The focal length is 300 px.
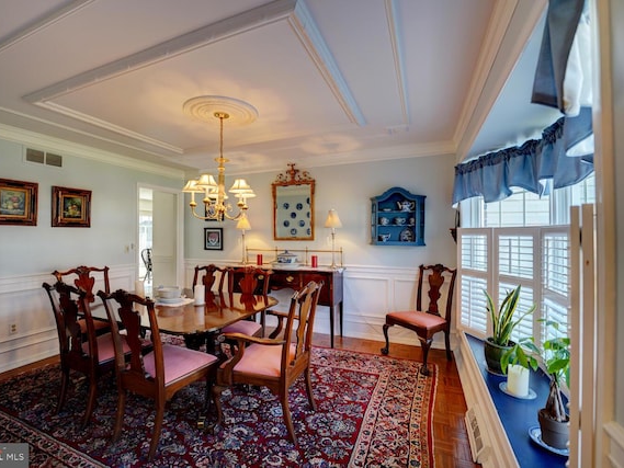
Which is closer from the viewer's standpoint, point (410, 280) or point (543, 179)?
point (543, 179)

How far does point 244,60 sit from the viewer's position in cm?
184

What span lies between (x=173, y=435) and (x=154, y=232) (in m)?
4.19

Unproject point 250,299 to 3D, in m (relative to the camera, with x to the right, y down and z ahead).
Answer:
(-0.58, 0.61, 2.80)

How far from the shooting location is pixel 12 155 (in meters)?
2.93

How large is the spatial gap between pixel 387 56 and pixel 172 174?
3943mm

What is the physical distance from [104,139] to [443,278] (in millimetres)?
4086

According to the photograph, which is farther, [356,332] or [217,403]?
[356,332]

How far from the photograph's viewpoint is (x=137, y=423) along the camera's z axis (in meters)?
2.03

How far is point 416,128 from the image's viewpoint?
3080mm

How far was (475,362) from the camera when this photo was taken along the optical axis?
225cm

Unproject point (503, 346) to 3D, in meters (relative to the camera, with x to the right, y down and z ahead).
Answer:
(1.24, 0.73, 1.98)

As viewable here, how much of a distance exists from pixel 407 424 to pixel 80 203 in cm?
402

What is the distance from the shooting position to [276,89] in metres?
2.21

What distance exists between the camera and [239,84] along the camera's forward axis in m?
2.13

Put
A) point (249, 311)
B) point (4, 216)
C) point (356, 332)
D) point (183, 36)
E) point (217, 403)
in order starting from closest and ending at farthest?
point (183, 36) < point (217, 403) < point (249, 311) < point (4, 216) < point (356, 332)

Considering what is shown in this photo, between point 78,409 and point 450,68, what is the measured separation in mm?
3528

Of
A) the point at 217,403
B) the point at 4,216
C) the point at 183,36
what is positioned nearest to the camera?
the point at 183,36

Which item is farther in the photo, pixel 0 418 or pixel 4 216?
pixel 4 216

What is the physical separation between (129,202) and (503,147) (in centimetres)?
435

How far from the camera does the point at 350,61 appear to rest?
6.23 ft

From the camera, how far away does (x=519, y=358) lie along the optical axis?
151 centimetres

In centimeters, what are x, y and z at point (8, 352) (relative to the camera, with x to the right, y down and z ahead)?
(-299, 117, 288)
